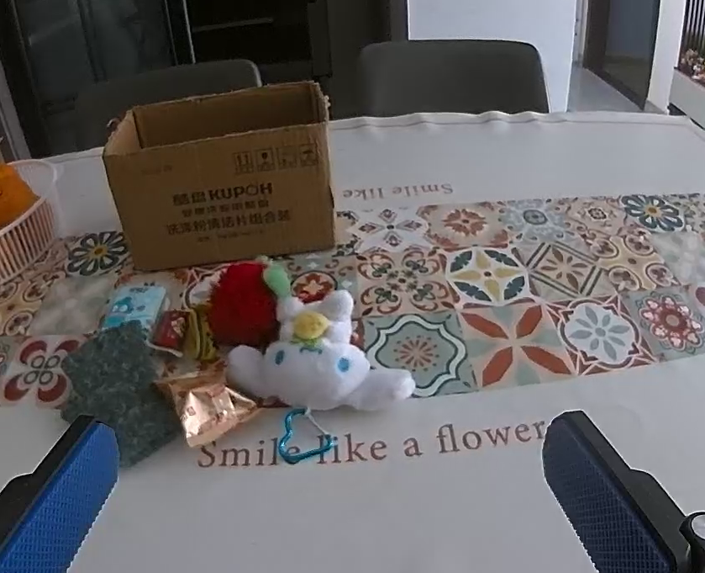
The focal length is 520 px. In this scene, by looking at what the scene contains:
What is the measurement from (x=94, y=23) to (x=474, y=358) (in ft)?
5.764

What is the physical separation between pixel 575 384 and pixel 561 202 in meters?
0.304

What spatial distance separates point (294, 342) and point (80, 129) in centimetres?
73.2

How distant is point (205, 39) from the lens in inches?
124.69

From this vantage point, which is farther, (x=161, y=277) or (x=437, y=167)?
(x=437, y=167)

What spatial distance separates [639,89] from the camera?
2945 millimetres

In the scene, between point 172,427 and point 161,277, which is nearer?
point 172,427

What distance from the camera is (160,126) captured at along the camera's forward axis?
58.7cm

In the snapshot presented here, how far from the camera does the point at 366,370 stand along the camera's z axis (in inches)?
15.84

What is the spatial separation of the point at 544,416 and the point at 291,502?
0.692 feet

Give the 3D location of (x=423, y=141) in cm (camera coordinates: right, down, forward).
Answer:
(11.2, -22.3, 77.9)

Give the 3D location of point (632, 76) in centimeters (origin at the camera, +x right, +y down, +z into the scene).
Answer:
(202.3, -147.5, 310.0)

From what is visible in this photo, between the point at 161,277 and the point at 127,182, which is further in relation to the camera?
the point at 161,277

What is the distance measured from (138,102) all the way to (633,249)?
835 mm

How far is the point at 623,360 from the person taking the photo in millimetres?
431

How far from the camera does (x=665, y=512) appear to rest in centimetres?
7.1

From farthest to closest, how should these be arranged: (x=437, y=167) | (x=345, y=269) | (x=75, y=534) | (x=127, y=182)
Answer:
(x=437, y=167) → (x=345, y=269) → (x=127, y=182) → (x=75, y=534)

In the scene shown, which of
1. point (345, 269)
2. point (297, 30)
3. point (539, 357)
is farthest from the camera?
point (297, 30)

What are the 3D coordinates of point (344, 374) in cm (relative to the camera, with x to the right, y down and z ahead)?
(-0.5, 6.7, 38.7)

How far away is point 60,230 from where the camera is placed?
25.51 inches

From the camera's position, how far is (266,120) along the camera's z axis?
605 millimetres

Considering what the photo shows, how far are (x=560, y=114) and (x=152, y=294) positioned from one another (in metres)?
0.764

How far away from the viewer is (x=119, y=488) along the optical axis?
1.169 ft
